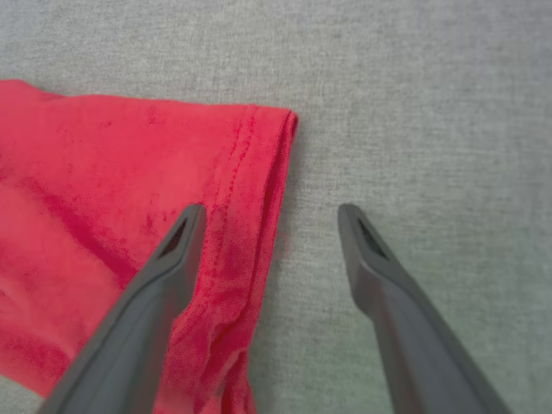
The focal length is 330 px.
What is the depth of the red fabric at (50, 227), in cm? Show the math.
Physical size ≈ 13.0 cm
Edge pixels: (33, 390), (65, 97)
Size in pixels = √((65 − 33)² + (390 − 97)²) = 295 px
Distance from the camera = focal length × physical size ÷ size in pixels = 330 × 13.0 ÷ 295 = 14.5 cm
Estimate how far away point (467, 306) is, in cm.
10.5
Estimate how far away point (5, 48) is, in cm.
18.6
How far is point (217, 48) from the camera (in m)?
0.145
